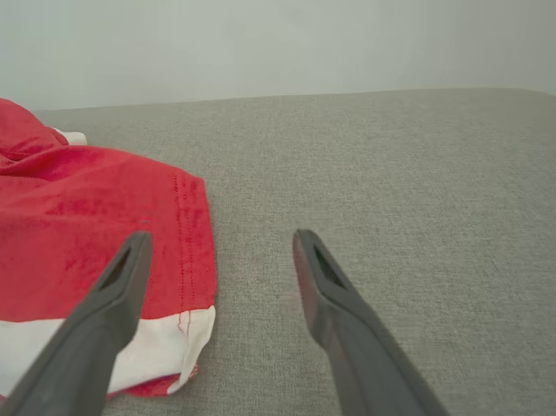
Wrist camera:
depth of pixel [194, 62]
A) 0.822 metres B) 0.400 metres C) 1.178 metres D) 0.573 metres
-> D) 0.573 metres
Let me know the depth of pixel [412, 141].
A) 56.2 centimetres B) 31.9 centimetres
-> B) 31.9 centimetres
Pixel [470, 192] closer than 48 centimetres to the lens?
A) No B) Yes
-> B) Yes
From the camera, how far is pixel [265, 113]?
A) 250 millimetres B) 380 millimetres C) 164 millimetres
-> B) 380 millimetres
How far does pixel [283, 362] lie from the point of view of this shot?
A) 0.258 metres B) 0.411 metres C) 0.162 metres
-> C) 0.162 metres
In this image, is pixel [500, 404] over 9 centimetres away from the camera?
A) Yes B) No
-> A) Yes
